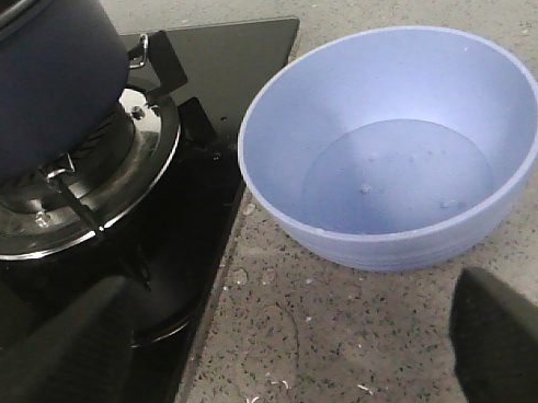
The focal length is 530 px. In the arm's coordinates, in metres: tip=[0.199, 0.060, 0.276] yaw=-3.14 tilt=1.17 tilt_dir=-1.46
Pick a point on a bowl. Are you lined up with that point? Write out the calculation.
Bowl: pixel (387, 148)
Spot straight below the gripper: below the image
Offset right in the image ≈ 0.025 m
Offset up in the image ≈ 0.180 m
Image right, in the arm's axes = (cos(yaw), sin(yaw)) = (cos(-3.14), sin(-3.14)) = (-1.000, -0.002)
Image up, in the arm's axes = (-sin(yaw), cos(yaw)) = (0.002, -1.000)
Move = offset right × image right + offset up × image up = 0.025 × (-1.000, -0.002) + 0.180 × (0.002, -1.000) = (-0.025, -0.180) m
Target = tip + move = (0.199, 0.060) + (-0.025, -0.180) = (0.174, -0.120) m
Length of the move = √((-0.025)² + (-0.180)²) = 0.182 m
Lined up (within 0.02 m)? 0.182 ≥ 0.02, so no
